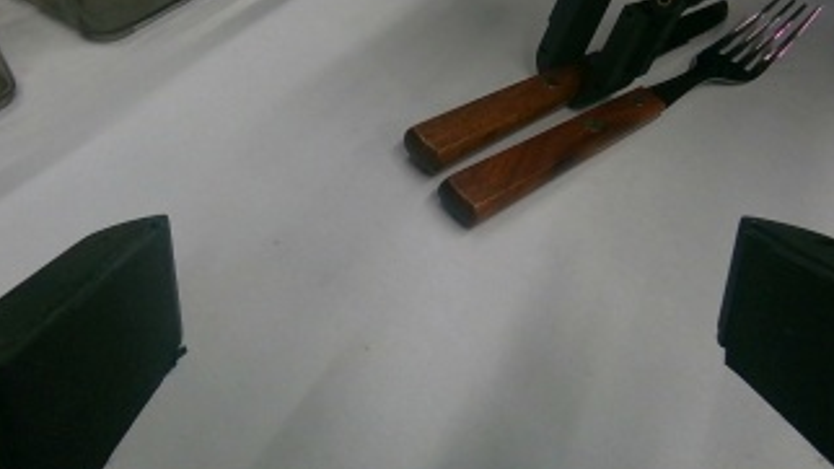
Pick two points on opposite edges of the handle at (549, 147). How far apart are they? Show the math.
Physical size ≈ 1.4 cm
Edge pixels: (543, 133), (561, 170)
Size in the image = √((561 - 543)² + (170 - 133)²) = 41 px
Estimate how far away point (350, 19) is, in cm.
23.1
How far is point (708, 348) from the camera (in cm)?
15.1
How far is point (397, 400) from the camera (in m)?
0.132
